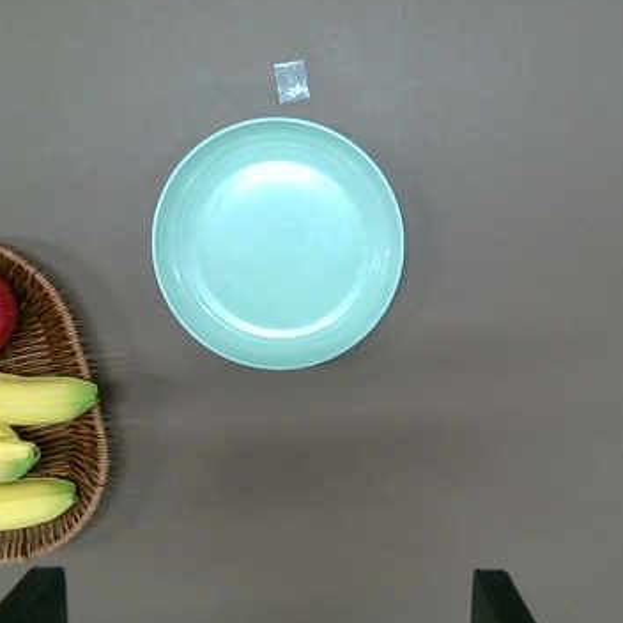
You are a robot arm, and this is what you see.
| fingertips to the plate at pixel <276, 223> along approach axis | 15.8 inches. |
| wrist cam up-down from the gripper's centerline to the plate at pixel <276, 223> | 4.3 inches up. |
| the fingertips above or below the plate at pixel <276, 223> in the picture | Below. |
